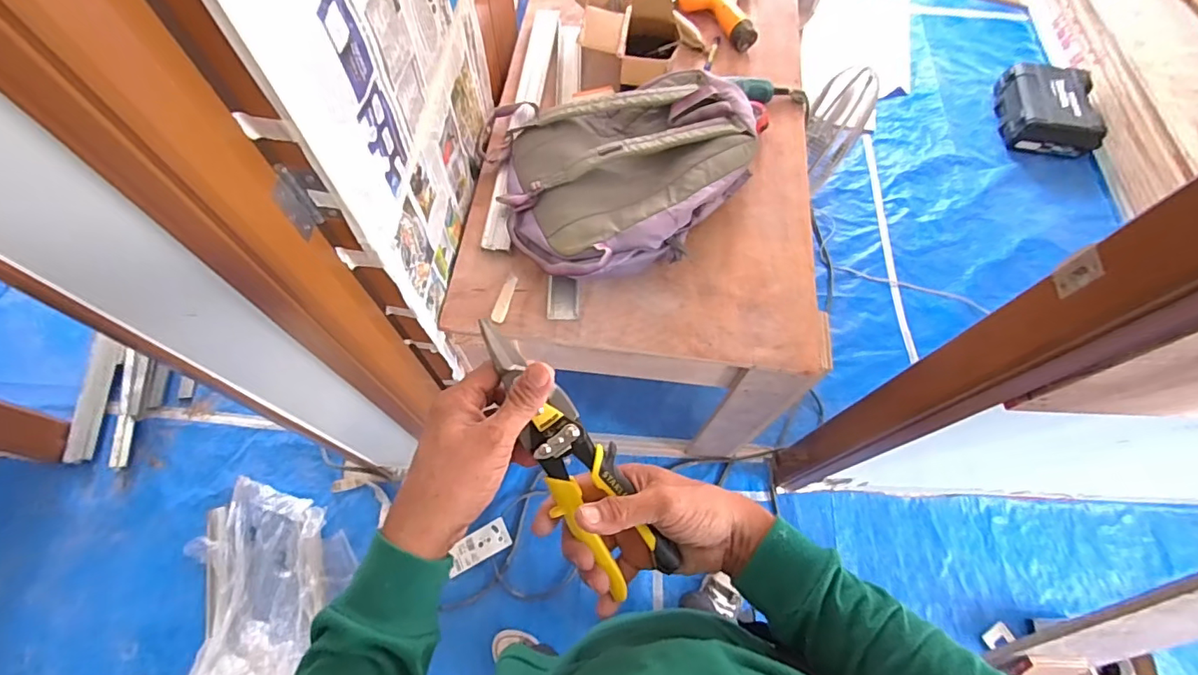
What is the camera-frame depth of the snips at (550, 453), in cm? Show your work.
Edge pixels: (480, 320), (672, 573)
Real size across the line of sight ≈ 24.7 cm
Apparent size = √((672 − 480)² + (573 − 320)²) = 318 px
Focal length ≈ 530 px
Distance = focal length × real size ÷ apparent size = 530 × 24.7 ÷ 318 = 41.2 cm
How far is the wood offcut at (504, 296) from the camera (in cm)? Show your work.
Edge pixels: (513, 275), (495, 323)
Real size across the line of sight ≈ 8.4 cm
Apparent size = √((513 − 495)² + (323 − 275)²) = 51 px
Distance = focal length × real size ÷ apparent size = 530 × 8.4 ÷ 51 = 87.3 cm
